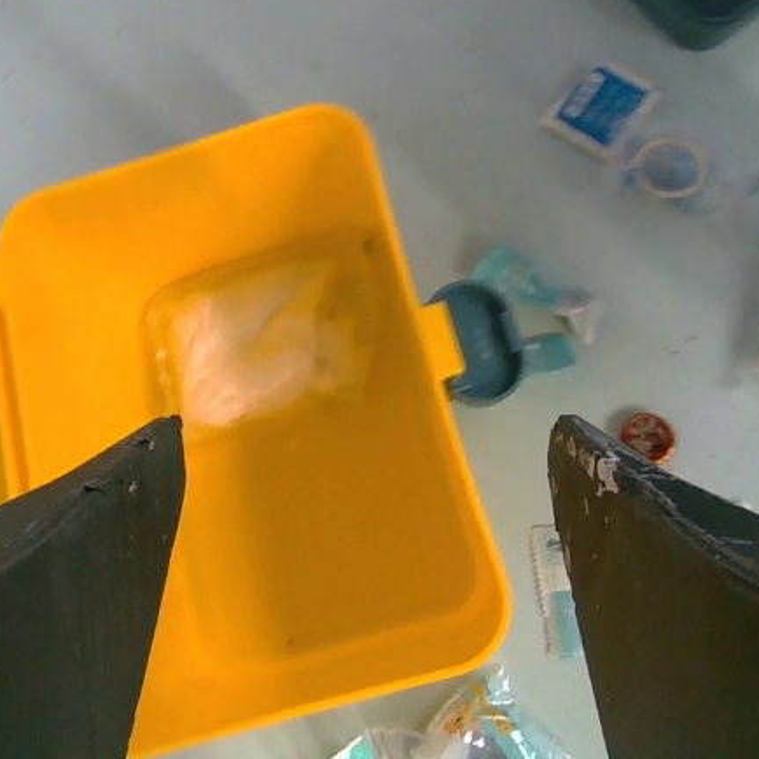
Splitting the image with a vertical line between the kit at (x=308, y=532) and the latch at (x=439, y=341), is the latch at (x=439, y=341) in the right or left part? right
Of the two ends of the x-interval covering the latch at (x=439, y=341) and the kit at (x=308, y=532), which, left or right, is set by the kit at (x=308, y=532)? left
